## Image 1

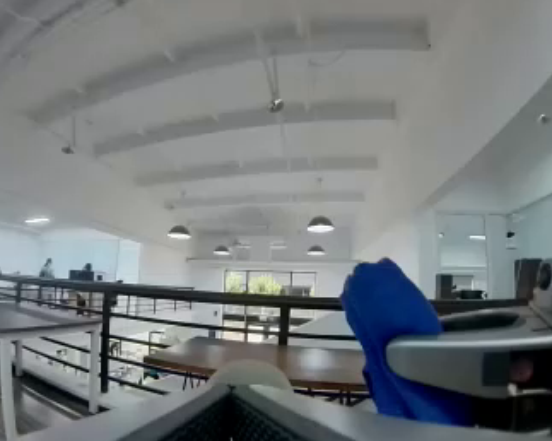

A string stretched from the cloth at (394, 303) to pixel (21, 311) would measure 2.32 m.
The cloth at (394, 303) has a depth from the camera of 0.16 m.
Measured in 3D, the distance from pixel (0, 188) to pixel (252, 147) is 4.19 m.
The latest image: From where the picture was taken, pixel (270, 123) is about 4.02 m away.
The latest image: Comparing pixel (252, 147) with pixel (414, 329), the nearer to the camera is pixel (414, 329).
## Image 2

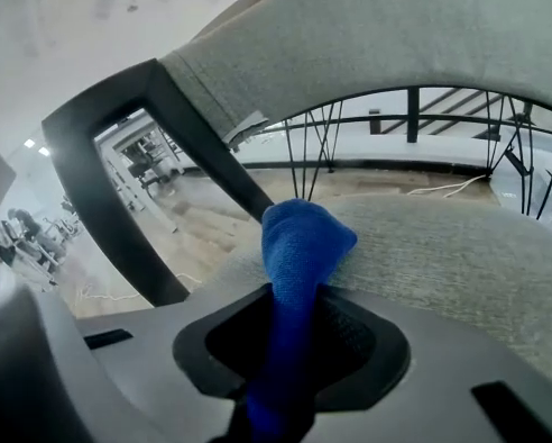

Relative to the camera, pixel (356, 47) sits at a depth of 0.12 m.
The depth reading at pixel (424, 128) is 1.41 m.
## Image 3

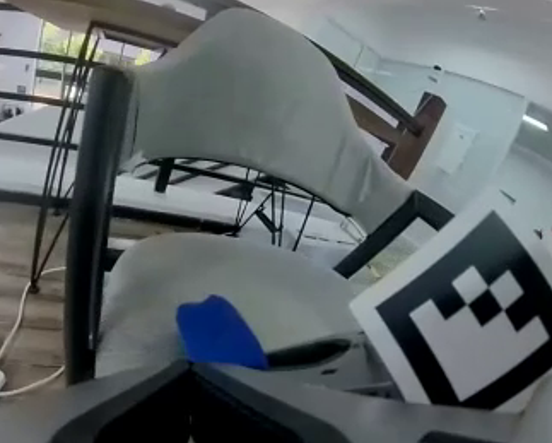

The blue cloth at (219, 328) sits 0.17 m from the camera.
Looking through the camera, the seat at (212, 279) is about 0.29 m away.
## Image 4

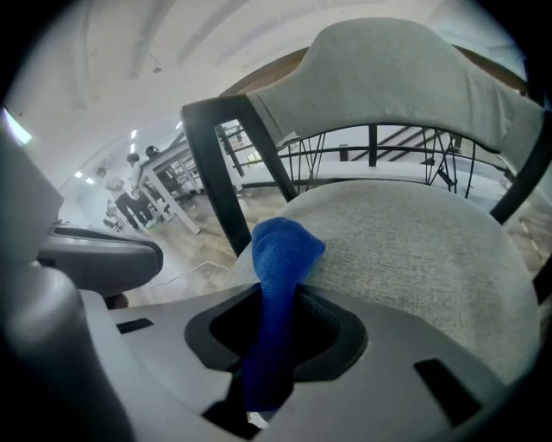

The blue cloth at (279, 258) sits 0.10 m from the camera.
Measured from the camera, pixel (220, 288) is 0.63 m away.
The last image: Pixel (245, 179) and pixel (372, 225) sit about 1.50 m from each other.
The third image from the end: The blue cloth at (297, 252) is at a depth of 0.10 m.
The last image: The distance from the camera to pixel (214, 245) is 0.91 m.
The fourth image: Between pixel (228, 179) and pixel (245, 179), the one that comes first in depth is pixel (228, 179).
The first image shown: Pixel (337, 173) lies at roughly 5.27 m from the camera.
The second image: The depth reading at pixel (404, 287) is 0.09 m.
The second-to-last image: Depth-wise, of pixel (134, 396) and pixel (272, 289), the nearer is pixel (134, 396).
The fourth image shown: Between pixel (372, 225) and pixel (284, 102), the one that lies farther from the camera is pixel (284, 102).
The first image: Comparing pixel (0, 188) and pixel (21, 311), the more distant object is pixel (0, 188).
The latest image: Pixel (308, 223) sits 0.17 m from the camera.
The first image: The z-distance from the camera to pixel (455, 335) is 0.13 m.
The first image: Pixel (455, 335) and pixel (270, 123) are 4.20 m apart.
